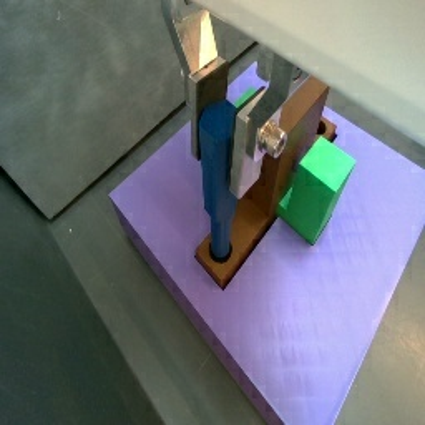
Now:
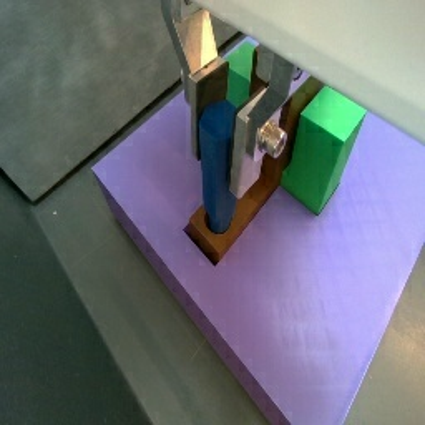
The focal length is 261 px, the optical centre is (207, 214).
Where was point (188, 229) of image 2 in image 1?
[198, 258]
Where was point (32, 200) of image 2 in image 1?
[49, 217]
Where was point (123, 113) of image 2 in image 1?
[132, 135]
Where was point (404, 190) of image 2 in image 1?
[387, 222]
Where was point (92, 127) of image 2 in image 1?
[103, 148]
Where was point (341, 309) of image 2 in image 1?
[331, 330]
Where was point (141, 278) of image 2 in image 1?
[153, 293]
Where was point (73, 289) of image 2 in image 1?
[91, 304]
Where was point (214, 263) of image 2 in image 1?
[223, 288]
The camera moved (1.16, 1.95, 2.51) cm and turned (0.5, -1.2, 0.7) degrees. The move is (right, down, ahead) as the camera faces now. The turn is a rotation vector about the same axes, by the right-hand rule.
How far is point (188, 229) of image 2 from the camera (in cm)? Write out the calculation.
Match in image 1: (198, 258)
Lens distortion: small, but non-square pixels can throw off triangulation
Depth ≈ 19.4 cm
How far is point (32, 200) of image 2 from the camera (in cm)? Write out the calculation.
Match in image 1: (49, 217)
Lens distortion: small
With the camera's turn undone = (49, 217) rotated by (-0.5, 1.2, -0.7) degrees = (56, 221)
Shift in x = 56 - 32 = 24 px
Pixels from centre = 56 - 207 = -151 px
Depth = (focal length * move right - pixels from centre * move ahead) / shift = (261 * 1.16 - (-151) * 2.51) / 24 = (302.76 - (-379.01)) / 24 = 681.77 / 24 = 28.4 cm
